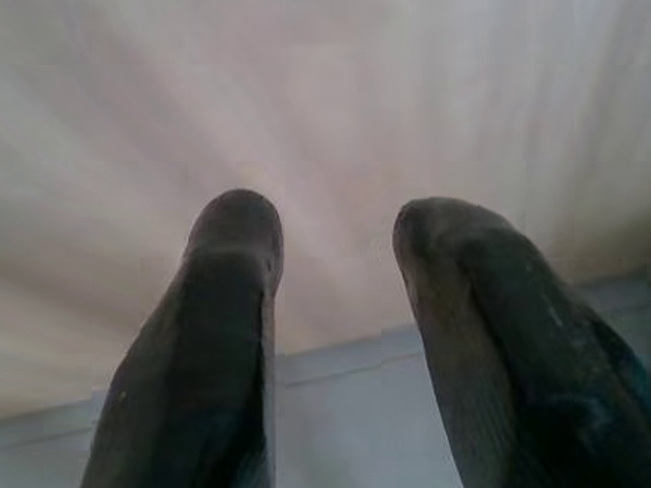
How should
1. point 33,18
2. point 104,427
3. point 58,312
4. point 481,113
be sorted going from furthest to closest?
point 58,312 > point 481,113 > point 33,18 > point 104,427

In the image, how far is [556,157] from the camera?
1.125ft

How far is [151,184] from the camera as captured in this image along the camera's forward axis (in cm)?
30.4

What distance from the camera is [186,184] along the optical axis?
30.9cm

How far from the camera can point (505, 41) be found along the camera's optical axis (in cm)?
24.9

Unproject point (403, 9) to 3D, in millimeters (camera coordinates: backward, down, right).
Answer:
(-225, -86, 28)

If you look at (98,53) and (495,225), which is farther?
(98,53)

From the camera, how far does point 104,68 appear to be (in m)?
0.227

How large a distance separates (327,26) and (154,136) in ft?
0.310

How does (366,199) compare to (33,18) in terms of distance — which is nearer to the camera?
(33,18)

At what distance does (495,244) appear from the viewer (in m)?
0.075

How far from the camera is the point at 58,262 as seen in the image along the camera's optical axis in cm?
37.0

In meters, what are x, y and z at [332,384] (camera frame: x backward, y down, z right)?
(-0.702, 0.159, 0.007)

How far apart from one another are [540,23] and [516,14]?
0.045 feet

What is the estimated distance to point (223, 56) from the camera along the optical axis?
0.231 m

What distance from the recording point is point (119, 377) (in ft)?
0.211

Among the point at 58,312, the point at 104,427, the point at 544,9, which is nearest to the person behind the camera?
the point at 104,427

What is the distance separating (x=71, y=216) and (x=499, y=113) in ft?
0.740

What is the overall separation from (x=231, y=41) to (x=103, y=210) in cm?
14.0

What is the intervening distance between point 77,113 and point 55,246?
128mm

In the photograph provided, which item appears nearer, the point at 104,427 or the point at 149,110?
the point at 104,427

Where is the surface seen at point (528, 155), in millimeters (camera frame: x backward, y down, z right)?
(-336, -48, 109)

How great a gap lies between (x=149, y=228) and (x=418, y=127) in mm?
160
